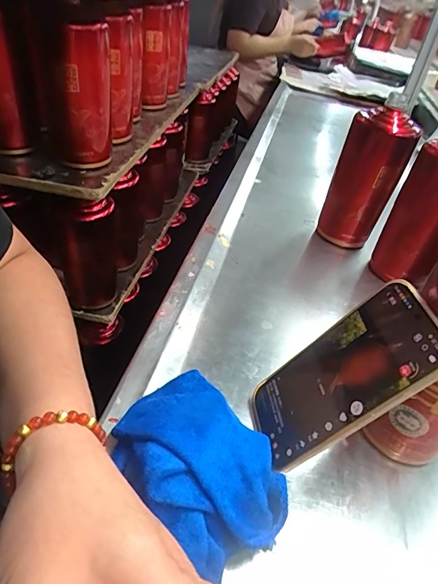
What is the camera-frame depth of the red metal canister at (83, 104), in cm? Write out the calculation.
Edges: (82, 24), (84, 169)
Real size across the line of sight ≈ 17.4 cm
Apparent size = √((84 - 82)² + (169 - 24)²) = 145 px
Focal length ≈ 410 px
Depth = focal length · real size / apparent size = 410 · 17.4 / 145 = 49.2 cm
